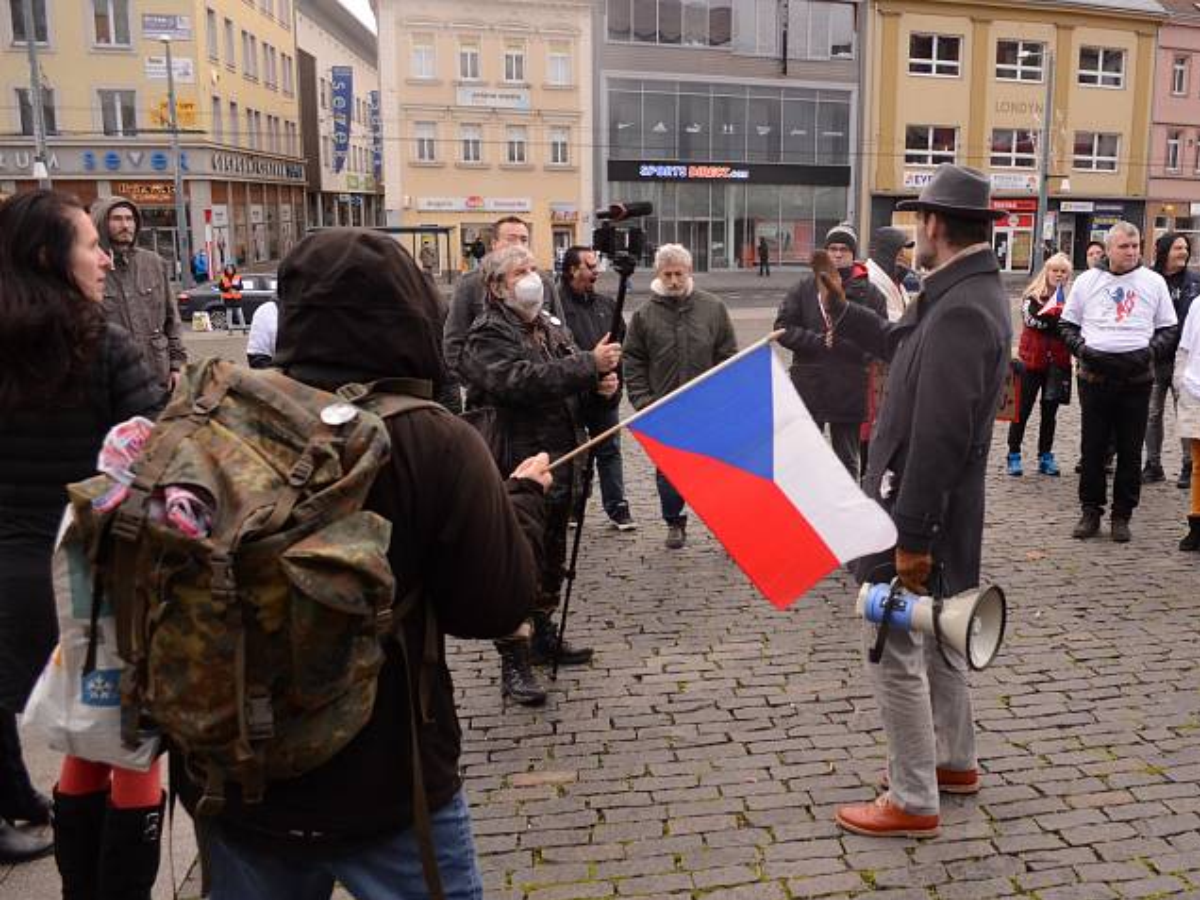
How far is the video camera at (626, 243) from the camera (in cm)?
535.5
